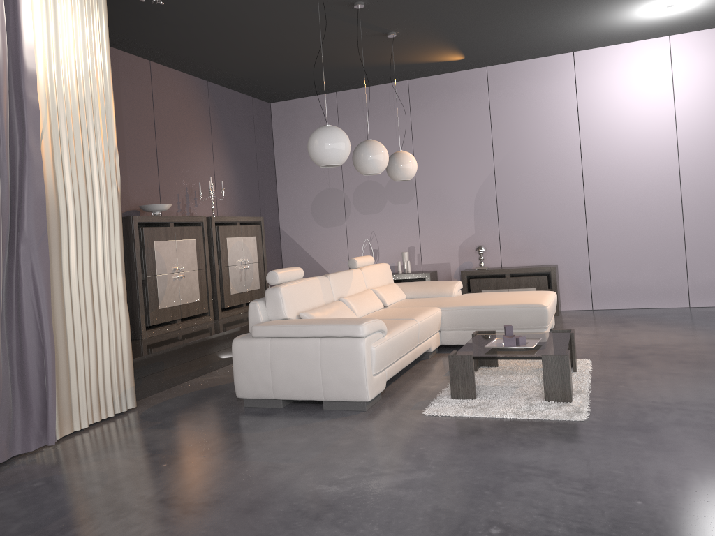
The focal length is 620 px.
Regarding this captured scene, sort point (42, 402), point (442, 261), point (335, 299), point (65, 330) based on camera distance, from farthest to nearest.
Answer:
point (442, 261) > point (335, 299) > point (65, 330) > point (42, 402)

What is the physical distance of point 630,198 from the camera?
699cm

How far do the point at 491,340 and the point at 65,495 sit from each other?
2.71 meters

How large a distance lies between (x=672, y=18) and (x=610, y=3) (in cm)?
101

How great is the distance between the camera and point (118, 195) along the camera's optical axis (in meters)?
4.16

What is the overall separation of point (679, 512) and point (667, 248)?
5.31 m

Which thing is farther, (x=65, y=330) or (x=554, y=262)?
(x=554, y=262)

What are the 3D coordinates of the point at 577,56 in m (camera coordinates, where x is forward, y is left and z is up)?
(7.15, -2.55, 2.09)

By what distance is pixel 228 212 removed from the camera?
7.46m

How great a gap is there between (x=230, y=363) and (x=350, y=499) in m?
3.22

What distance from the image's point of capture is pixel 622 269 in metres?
7.03

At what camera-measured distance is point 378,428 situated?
3.36m

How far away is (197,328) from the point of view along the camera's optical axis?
5827 millimetres

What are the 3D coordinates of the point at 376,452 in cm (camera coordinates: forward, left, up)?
(298, -9, -104)

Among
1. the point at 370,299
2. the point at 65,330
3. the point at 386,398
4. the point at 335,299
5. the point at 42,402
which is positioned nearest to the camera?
the point at 42,402

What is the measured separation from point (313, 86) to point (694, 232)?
4.75m

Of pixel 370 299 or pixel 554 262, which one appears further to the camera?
pixel 554 262

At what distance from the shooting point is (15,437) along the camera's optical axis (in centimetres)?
328

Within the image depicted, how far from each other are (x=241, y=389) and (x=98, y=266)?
3.94ft

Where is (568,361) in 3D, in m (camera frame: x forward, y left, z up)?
(3.53, -1.20, -0.71)

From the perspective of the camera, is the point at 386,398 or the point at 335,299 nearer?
the point at 386,398

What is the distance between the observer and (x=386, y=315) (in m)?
4.92

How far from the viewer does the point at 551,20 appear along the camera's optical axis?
599 cm
